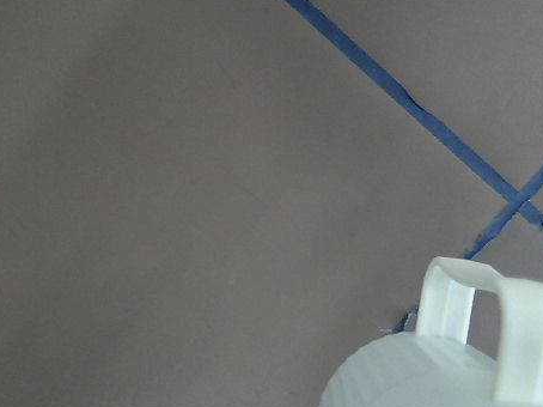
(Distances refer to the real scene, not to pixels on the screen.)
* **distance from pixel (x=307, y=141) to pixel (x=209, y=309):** 5.2 in
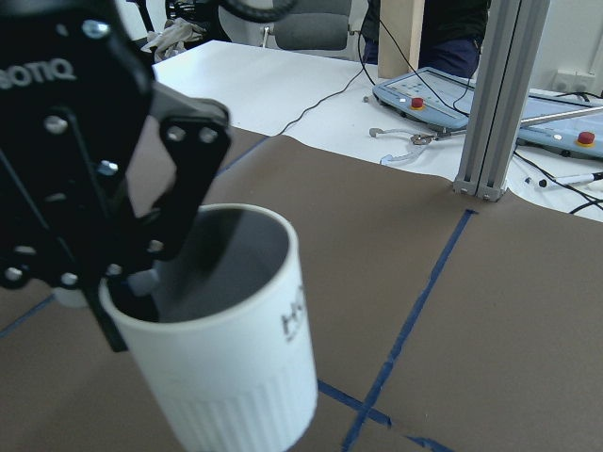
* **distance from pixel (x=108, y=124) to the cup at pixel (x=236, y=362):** 4.3 in
